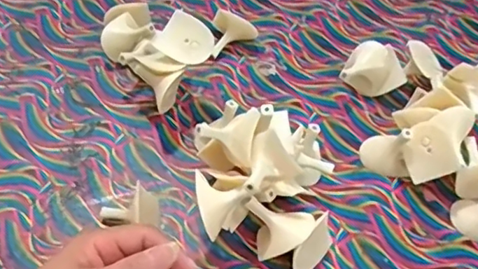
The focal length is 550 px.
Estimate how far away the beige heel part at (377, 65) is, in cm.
55.1
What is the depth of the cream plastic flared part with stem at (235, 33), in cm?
58.2
